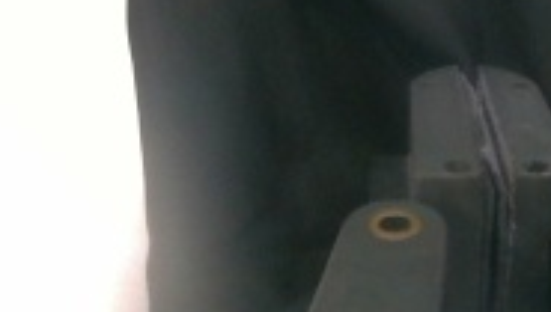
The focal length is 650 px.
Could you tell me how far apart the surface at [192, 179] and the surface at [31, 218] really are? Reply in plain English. Straight-line distance, the surface at [192, 179] to the surface at [31, 218]: 4.5 cm.
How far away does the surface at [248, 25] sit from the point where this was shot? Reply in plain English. The surface at [248, 25] is at a depth of 18.2 cm.
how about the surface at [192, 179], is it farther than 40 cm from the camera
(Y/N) N.
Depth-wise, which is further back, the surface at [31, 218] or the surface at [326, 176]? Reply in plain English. Depth comparison of the surface at [31, 218] and the surface at [326, 176]: the farther is the surface at [31, 218].
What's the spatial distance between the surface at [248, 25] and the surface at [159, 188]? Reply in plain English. The surface at [248, 25] and the surface at [159, 188] are 5.1 cm apart.
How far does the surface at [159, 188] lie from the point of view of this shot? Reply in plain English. The surface at [159, 188] lies at roughly 16.4 cm from the camera.
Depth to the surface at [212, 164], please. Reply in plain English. The z-distance from the camera to the surface at [212, 164] is 16.6 cm.
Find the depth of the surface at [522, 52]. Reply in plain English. Seen from the camera, the surface at [522, 52] lies at a depth of 16.5 cm.
